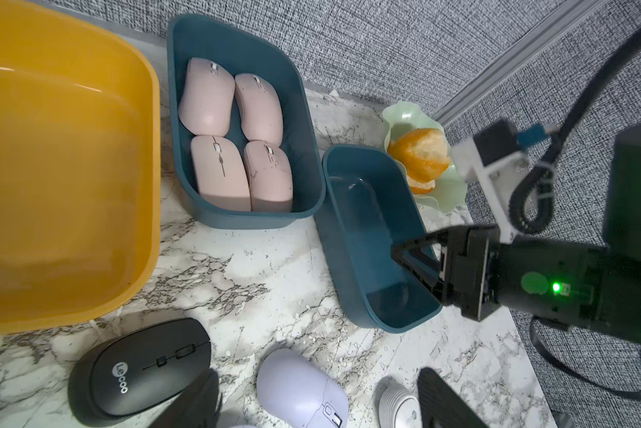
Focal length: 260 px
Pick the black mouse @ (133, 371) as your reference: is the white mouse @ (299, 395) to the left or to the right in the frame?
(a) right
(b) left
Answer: a
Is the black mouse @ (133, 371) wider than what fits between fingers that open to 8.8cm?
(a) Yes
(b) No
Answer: b
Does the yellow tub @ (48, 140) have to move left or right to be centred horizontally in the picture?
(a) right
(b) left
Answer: a
